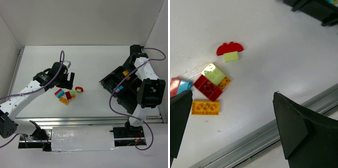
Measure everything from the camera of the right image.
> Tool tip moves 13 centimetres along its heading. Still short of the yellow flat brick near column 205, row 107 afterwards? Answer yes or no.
No
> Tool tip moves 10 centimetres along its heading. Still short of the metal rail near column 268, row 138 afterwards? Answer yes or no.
No
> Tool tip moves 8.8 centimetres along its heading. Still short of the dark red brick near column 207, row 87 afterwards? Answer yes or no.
Yes
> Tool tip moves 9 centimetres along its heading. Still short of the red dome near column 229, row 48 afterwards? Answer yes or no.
Yes
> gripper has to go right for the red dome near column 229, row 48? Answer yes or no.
No
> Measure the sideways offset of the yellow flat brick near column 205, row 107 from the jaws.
Roughly 7.0 centimetres left for the yellow flat brick near column 205, row 107.
